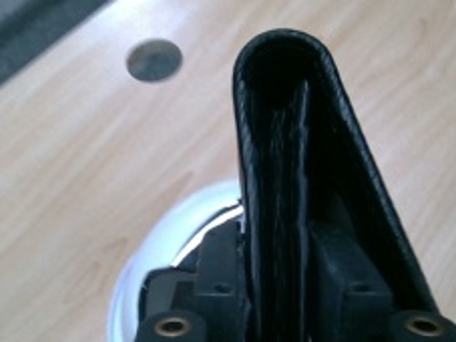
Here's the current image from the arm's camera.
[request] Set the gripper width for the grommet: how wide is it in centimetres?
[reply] 4.8 centimeters.
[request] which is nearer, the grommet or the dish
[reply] The dish.
